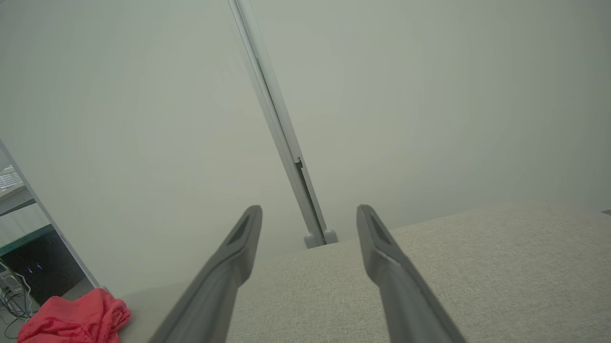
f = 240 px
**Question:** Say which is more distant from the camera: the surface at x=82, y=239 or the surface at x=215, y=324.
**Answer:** The surface at x=82, y=239

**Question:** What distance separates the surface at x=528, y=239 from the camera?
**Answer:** 0.314 m

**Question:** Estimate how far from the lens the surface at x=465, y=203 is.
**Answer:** 0.712 m

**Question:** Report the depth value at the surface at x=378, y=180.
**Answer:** 0.723 m

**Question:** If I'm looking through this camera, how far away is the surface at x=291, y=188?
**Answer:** 0.763 m

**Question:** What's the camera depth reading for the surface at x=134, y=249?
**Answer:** 0.920 m

